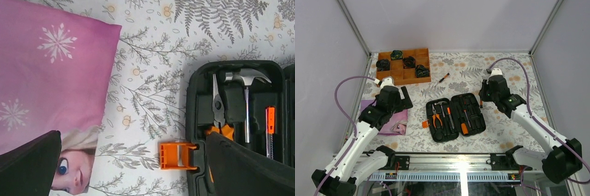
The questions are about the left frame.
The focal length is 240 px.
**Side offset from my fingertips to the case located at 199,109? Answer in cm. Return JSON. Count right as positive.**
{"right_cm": 8.4}

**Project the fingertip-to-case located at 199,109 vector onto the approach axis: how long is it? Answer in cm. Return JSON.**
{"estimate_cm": 11.9}

